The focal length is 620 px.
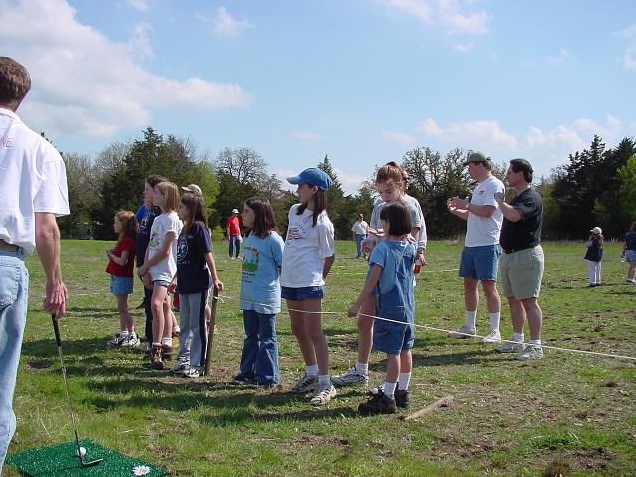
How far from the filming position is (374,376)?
21.3 ft

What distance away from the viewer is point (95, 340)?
8251 millimetres

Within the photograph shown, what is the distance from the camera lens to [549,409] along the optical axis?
5.27 meters

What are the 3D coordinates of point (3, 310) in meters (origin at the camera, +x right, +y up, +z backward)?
(-1.58, -0.36, -3.13)

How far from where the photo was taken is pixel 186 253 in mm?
6563

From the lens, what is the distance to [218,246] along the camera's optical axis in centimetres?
4063

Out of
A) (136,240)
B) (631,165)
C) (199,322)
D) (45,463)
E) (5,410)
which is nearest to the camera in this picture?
(5,410)

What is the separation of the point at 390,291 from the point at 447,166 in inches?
2789

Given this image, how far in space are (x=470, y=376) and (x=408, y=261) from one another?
174 centimetres

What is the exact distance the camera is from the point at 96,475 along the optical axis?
3.79 m

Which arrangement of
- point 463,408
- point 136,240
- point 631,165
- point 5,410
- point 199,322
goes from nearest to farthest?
point 5,410 < point 463,408 < point 199,322 < point 136,240 < point 631,165

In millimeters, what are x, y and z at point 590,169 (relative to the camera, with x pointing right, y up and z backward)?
(29772, 7539, -67932)

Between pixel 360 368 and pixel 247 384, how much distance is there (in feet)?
3.70

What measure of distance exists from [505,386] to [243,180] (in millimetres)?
72602

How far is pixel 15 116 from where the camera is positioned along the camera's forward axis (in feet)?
10.7

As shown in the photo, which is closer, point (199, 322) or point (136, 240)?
point (199, 322)

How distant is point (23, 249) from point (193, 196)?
11.5 feet

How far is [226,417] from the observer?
508cm

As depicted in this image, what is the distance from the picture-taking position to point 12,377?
10.7 ft

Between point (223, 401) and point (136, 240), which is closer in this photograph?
point (223, 401)

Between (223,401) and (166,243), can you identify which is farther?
(166,243)

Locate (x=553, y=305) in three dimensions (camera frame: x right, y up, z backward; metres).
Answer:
(4.65, -1.32, -12.27)

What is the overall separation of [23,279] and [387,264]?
2.95 m
